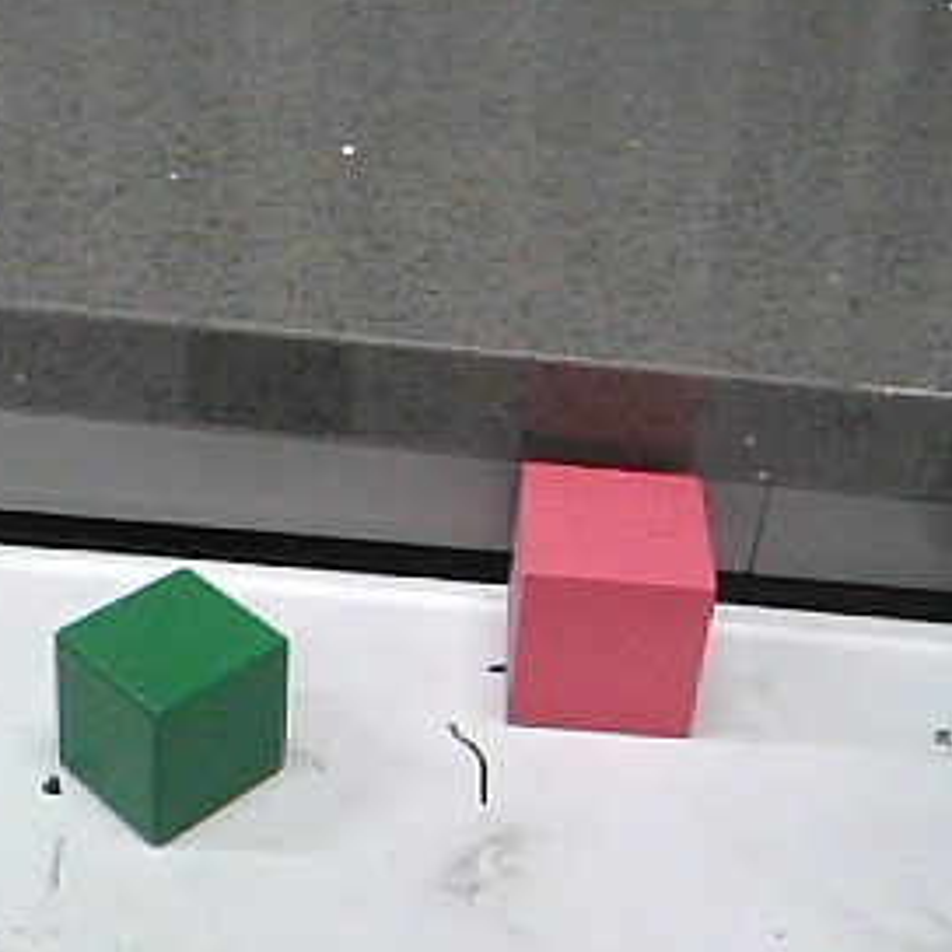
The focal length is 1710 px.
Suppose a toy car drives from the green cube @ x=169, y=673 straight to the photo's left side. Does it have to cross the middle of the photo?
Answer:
No
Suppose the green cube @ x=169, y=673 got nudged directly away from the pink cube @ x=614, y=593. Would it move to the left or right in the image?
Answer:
Left
